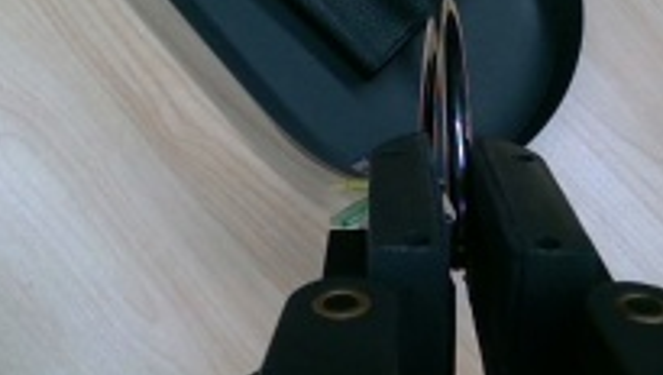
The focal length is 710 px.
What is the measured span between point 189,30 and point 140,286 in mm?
115

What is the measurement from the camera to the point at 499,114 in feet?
1.07

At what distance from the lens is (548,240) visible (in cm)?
7.9

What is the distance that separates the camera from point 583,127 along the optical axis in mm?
332

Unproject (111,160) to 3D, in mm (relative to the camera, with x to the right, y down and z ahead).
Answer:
(-95, -12, 317)

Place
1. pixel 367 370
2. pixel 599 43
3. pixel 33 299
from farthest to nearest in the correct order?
pixel 599 43
pixel 33 299
pixel 367 370

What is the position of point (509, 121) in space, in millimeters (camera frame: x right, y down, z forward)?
(85, -31, 327)

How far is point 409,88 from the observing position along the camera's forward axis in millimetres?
326

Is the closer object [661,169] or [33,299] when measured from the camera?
[33,299]

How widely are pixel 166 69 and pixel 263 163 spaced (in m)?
0.06

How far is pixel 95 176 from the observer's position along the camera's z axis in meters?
0.32

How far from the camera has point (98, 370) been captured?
31.4 centimetres

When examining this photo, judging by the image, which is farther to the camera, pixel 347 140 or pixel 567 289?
pixel 347 140

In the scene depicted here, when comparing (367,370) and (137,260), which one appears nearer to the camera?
(367,370)

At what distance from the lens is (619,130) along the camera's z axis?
0.33 m

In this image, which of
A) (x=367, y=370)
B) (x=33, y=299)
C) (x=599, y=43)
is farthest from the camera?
(x=599, y=43)

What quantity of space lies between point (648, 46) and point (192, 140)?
0.23m

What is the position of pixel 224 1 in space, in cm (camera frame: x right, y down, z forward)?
(-4.7, -8.4, 32.1)

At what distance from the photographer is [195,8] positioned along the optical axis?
0.32m

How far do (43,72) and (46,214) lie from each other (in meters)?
0.06

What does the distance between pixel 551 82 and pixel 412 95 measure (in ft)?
0.21

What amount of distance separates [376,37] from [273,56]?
0.163 ft

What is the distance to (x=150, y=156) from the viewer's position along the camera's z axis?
1.045 ft
